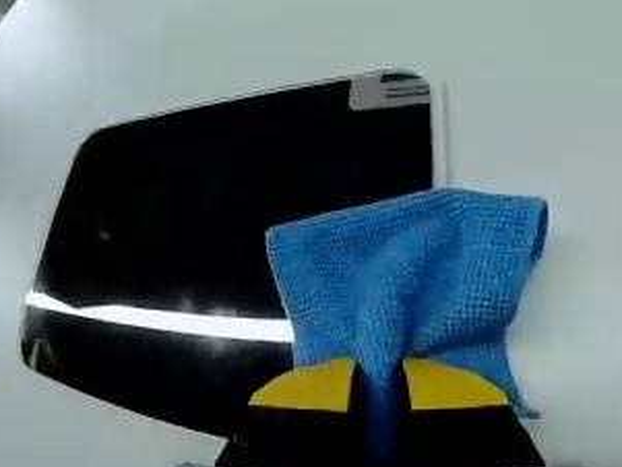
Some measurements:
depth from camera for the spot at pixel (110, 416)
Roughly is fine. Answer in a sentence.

Relative to the camera, the spot at pixel (110, 416) sits at a depth of 7 in.

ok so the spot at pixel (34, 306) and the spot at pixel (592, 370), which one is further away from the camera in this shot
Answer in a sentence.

In terms of distance to the camera, between the spot at pixel (34, 306) and the spot at pixel (592, 370) the larger belongs to the spot at pixel (34, 306).

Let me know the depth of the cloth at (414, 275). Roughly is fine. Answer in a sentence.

The z-distance from the camera to the cloth at (414, 275) is 4 in.

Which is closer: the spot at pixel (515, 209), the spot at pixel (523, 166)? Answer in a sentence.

Comparing the spot at pixel (515, 209) with the spot at pixel (523, 166), the nearer to the camera is the spot at pixel (515, 209).

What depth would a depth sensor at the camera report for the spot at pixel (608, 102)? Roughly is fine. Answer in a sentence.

The spot at pixel (608, 102) is at a depth of 6 in.

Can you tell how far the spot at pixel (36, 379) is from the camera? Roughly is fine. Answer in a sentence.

Looking through the camera, the spot at pixel (36, 379) is about 8 in away.

